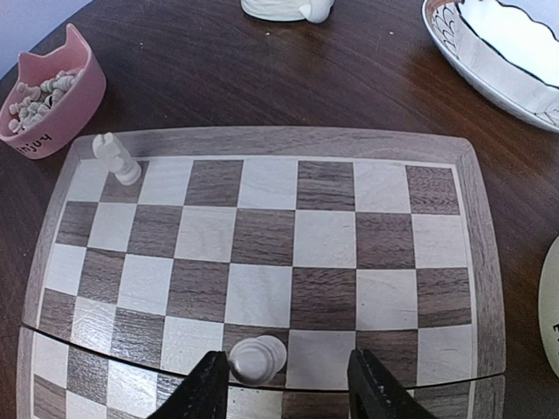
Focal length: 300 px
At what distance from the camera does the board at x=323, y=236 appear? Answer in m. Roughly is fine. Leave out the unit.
0.14
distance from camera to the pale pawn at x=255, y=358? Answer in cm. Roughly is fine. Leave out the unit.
8
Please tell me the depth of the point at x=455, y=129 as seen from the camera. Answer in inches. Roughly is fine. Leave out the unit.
8
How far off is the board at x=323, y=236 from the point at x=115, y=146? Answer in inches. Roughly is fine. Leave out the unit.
5
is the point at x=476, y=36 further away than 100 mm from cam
yes
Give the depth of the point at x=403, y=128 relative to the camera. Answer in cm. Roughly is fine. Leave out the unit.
20
